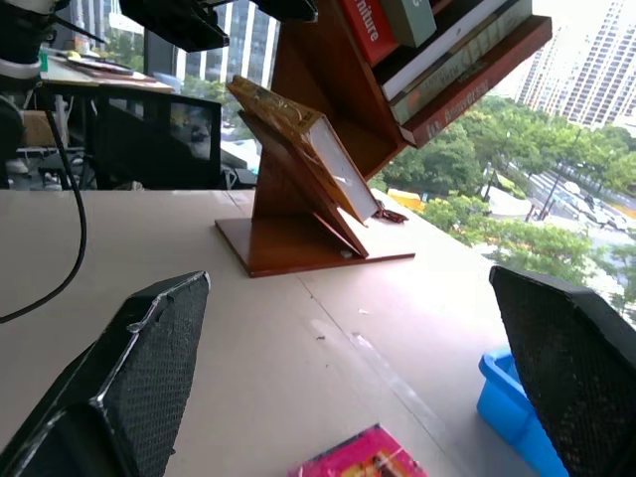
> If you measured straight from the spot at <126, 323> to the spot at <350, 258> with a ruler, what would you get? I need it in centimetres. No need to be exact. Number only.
56
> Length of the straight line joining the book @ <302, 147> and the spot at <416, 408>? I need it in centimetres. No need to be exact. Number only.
29
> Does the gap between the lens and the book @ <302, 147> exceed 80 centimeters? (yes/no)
No
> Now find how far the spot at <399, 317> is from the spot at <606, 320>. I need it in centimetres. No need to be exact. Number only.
45
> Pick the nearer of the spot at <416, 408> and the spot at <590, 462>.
spot at <590, 462>
